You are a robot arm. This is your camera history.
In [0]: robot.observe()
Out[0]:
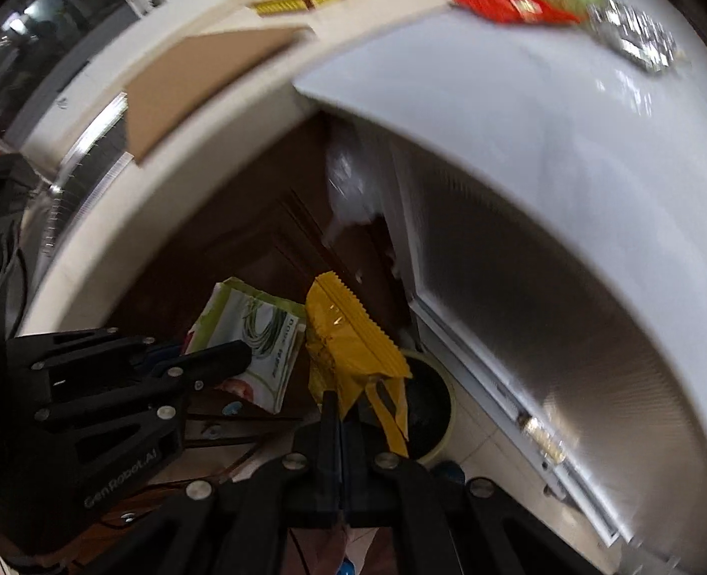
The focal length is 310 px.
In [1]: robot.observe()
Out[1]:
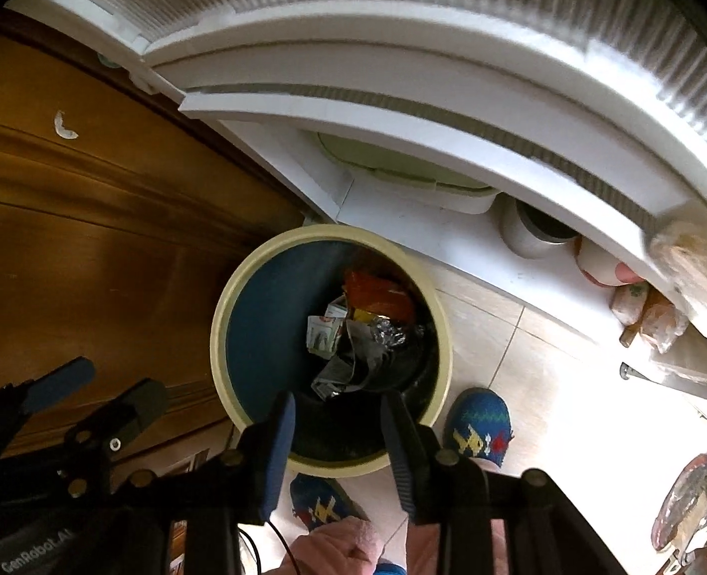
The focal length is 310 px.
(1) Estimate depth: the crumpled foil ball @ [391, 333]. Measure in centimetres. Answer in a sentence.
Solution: The crumpled foil ball @ [391, 333] lies at roughly 37.6 centimetres from the camera.
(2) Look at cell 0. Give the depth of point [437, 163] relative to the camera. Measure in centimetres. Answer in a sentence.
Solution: Point [437, 163] sits 13.2 centimetres from the camera.
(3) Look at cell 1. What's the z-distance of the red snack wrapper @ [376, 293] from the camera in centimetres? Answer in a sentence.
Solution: The z-distance from the camera to the red snack wrapper @ [376, 293] is 38.5 centimetres.
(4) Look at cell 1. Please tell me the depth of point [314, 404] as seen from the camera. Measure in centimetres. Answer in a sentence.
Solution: Point [314, 404] has a depth from the camera of 37.3 centimetres.
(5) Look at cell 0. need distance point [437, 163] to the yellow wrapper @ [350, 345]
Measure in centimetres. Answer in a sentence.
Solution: Between point [437, 163] and the yellow wrapper @ [350, 345], the distance is 9.2 centimetres.
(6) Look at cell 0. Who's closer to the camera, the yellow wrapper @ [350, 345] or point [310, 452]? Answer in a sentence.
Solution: In the depth comparison of the yellow wrapper @ [350, 345] and point [310, 452], the closer one is point [310, 452].
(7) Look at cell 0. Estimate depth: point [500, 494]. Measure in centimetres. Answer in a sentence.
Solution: The picture puts point [500, 494] at a depth of 5.8 centimetres.
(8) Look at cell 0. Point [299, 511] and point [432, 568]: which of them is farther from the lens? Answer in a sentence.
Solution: As for point [299, 511] and point [432, 568], the farther away is point [299, 511].
